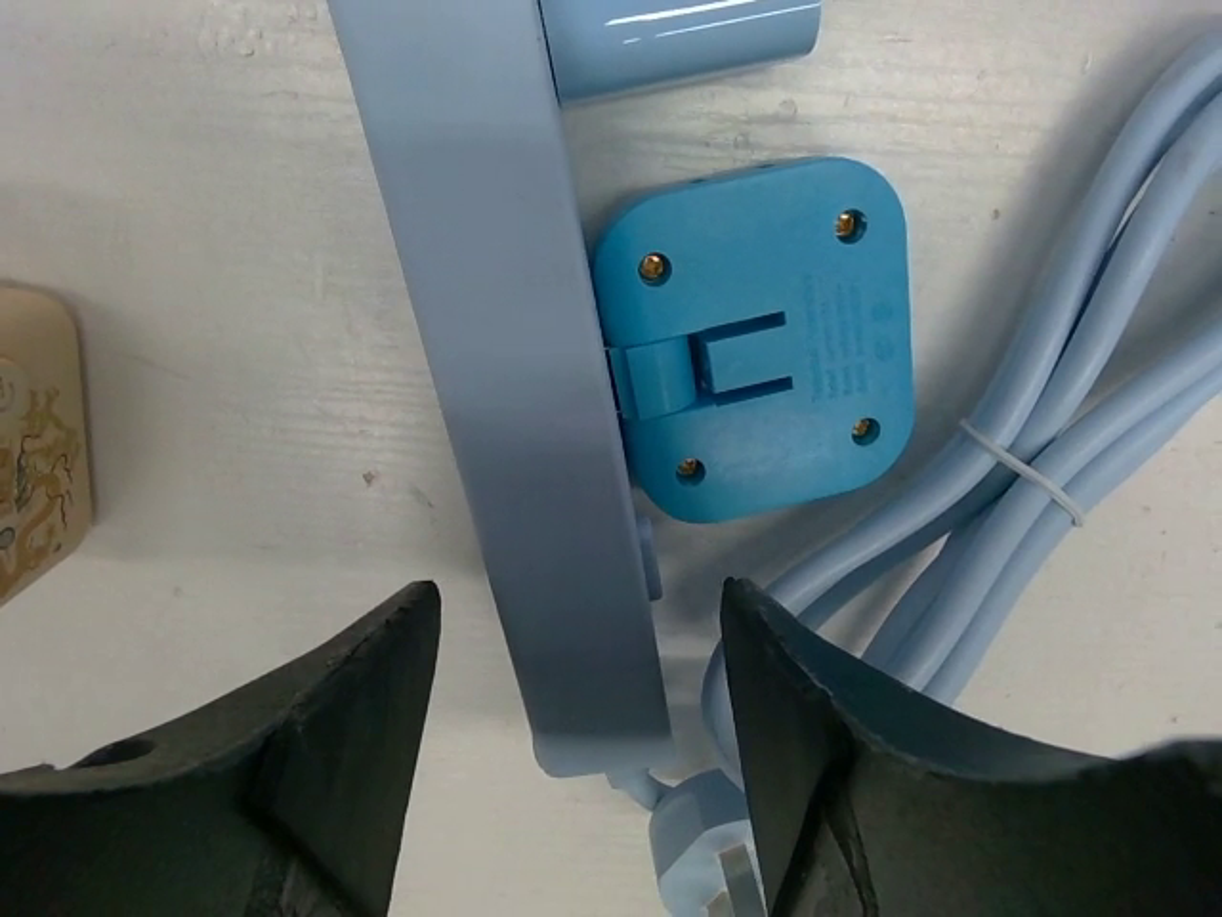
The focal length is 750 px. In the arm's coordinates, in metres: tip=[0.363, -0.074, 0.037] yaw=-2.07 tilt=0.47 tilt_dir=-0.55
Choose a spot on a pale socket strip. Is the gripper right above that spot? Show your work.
Pale socket strip: pixel (506, 383)
Spot straight below the gripper: (582, 587)
Gap right in the picture ≈ -0.011 m
Gap up in the picture ≈ 0.046 m
Picture right, in the arm's axes = (cos(yaw), sin(yaw)) = (cos(-2.07), sin(-2.07)) = (-0.479, -0.878)
Picture up, in the arm's axes = (-sin(yaw), cos(yaw)) = (0.878, -0.479)
Move = gap right × picture right + gap up × picture up = -0.011 × (-0.479, -0.878) + 0.046 × (0.878, -0.479) = (0.046, -0.012) m
Goal = tip + move = (0.363, -0.074) + (0.046, -0.012) = (0.409, -0.086) m
Distance to move = √(0.046² + (-0.012)²) = 0.048 m
Lined up (within 0.02 m)? 0.048 ≥ 0.02, so no
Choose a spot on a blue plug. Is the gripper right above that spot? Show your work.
Blue plug: pixel (755, 344)
Spot straight below the gripper: (582, 587)
Gap right in the picture ≈ 0.031 m
Gap up in the picture ≈ 0.049 m
Picture right, in the arm's axes = (cos(yaw), sin(yaw)) = (cos(-2.07), sin(-2.07)) = (-0.479, -0.878)
Picture up, in the arm's axes = (-sin(yaw), cos(yaw)) = (0.878, -0.479)
Move = gap right × picture right + gap up × picture up = 0.031 × (-0.479, -0.878) + 0.049 × (0.878, -0.479) = (0.028, -0.051) m
Goal = tip + move = (0.363, -0.074) + (0.028, -0.051) = (0.391, -0.125) m
Distance to move = √(0.028² + (-0.051)²) = 0.058 m
Lined up (within 0.02 m)? 0.058 ≥ 0.02, so no
